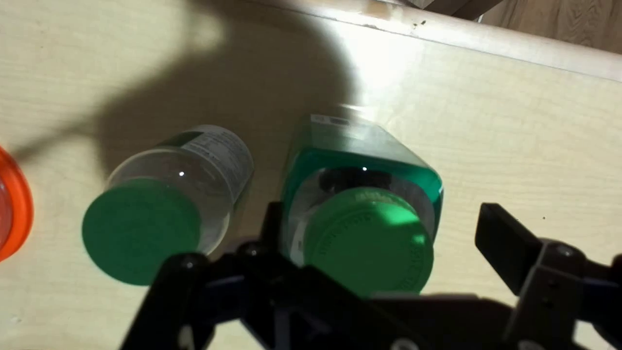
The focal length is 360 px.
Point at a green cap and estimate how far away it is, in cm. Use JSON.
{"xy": [141, 224], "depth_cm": 18.7}
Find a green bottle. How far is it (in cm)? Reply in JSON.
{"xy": [361, 196], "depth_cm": 15.4}
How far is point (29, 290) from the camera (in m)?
0.376
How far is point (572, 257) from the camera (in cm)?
11.2
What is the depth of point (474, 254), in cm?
38.6
